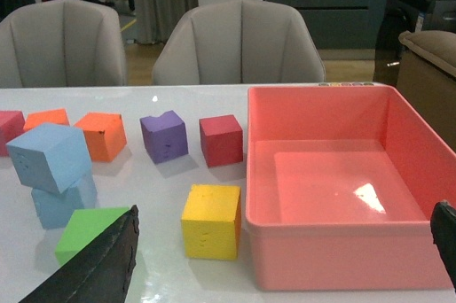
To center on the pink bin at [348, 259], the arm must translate right.
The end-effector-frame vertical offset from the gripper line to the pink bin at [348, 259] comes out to 0.206 m down.
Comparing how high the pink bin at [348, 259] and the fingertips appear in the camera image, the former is lower.
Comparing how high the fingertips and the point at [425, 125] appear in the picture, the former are lower.
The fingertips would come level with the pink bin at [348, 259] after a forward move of 0.160 m.
